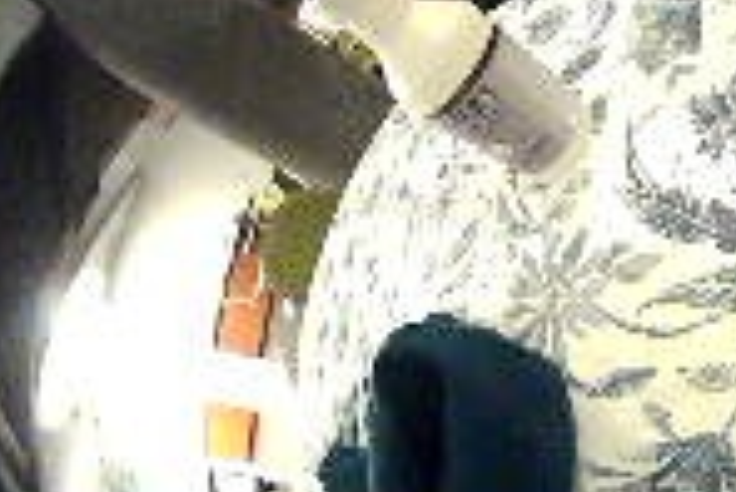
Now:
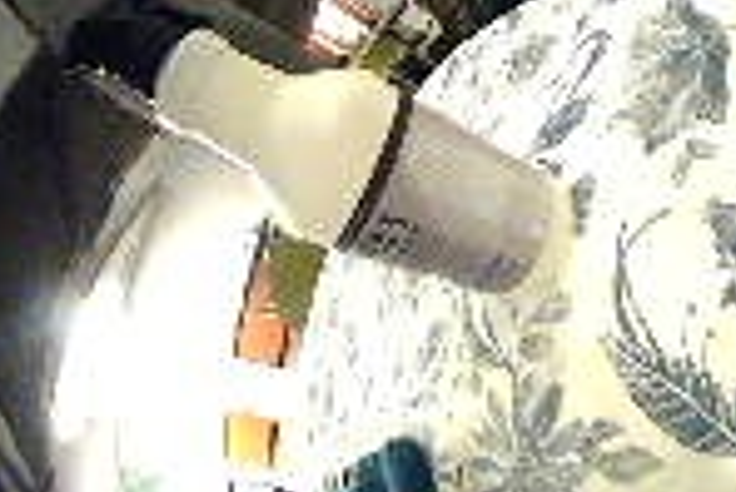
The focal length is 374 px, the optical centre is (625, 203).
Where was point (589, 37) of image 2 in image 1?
[601, 5]
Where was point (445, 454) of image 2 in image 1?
[478, 319]
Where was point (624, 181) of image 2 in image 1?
[630, 94]
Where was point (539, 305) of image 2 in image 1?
[567, 181]
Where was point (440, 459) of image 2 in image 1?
[473, 323]
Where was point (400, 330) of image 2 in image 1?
[430, 239]
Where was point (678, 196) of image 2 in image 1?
[668, 97]
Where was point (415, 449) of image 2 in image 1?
[450, 319]
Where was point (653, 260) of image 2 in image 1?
[651, 136]
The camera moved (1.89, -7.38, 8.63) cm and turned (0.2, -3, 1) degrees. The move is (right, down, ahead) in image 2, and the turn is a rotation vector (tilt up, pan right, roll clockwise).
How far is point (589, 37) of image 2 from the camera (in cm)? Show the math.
In image 1: (601, 5)
Lens distortion: too large to triangulate
Depth ≈ 28.5 cm
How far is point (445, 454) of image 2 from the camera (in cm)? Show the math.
In image 1: (478, 319)
Lens distortion: too large to triangulate
Depth ≈ 21.2 cm
